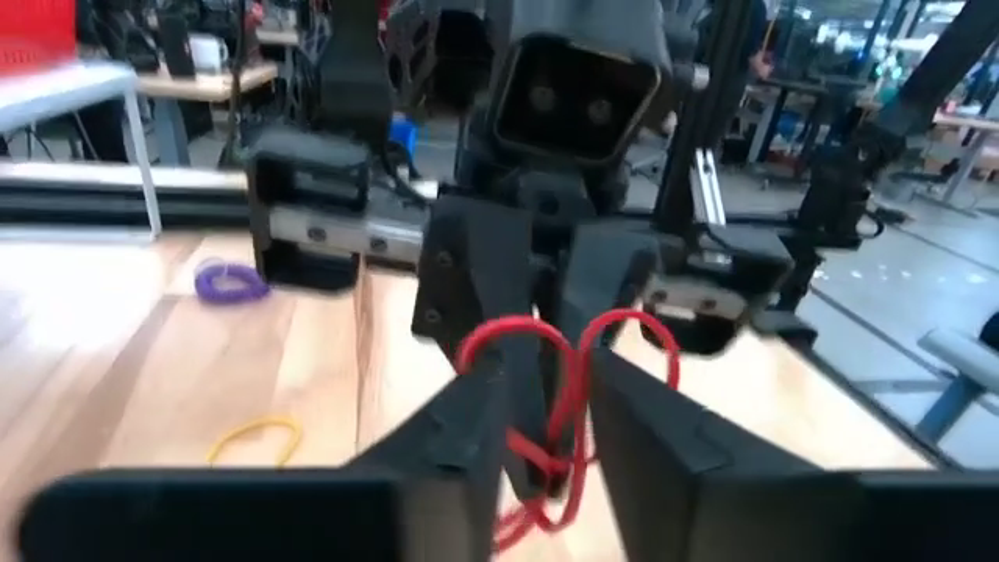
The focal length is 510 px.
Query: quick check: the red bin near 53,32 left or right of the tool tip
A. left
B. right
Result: A
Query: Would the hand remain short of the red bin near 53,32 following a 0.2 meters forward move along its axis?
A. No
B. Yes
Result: B
